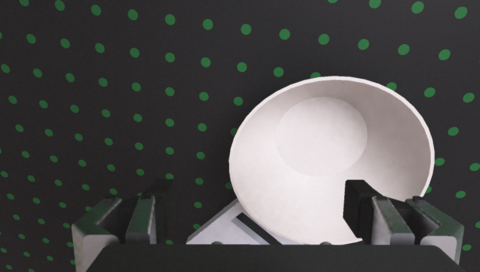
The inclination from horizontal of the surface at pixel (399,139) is 57 deg.
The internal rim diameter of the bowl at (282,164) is 5.6 in.
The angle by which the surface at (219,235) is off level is 0 deg.
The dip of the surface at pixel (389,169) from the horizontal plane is 56 deg.
